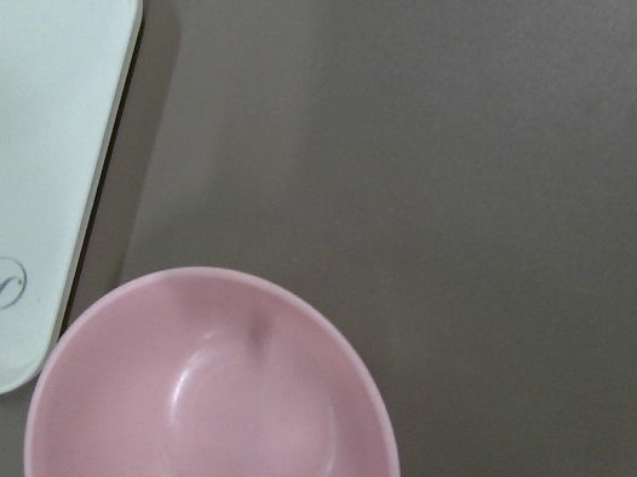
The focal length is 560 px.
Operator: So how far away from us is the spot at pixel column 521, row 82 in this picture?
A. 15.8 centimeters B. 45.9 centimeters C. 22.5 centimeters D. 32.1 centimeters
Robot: C
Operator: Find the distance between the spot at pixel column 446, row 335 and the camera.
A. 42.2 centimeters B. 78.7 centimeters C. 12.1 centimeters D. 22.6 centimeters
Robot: D
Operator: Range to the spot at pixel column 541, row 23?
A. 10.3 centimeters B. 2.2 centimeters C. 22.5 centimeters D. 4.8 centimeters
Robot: C
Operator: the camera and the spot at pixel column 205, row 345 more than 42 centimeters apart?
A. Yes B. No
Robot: B
